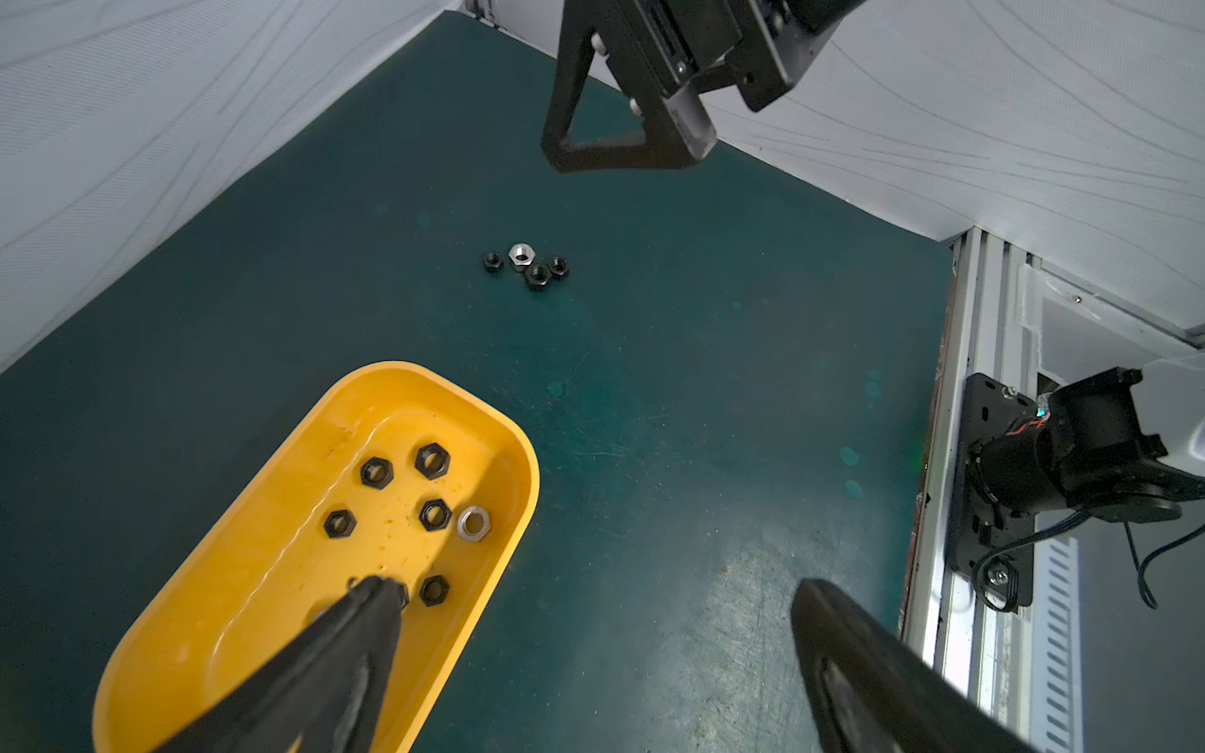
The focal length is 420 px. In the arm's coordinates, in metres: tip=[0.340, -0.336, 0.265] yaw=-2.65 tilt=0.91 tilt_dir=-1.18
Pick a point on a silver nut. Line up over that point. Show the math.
Silver nut: pixel (521, 252)
Going straight down, the gripper lands at: (554, 582)
Gap right in the picture ≈ -0.045 m
Gap up in the picture ≈ 0.277 m
Picture right, in the arm's axes = (cos(yaw), sin(yaw)) = (cos(-2.65), sin(-2.65)) = (-0.882, -0.472)
Picture up, in the arm's axes = (-sin(yaw), cos(yaw)) = (0.472, -0.882)
Move = gap right × picture right + gap up × picture up = -0.045 × (-0.882, -0.472) + 0.277 × (0.472, -0.882) = (0.170, -0.223) m
Target = tip + move = (0.340, -0.336) + (0.170, -0.223) = (0.510, -0.559) m
Distance to move = √(0.170² + (-0.223)²) = 0.280 m
Already lined up (within 0.02 m)? 0.280 ≥ 0.02, so no
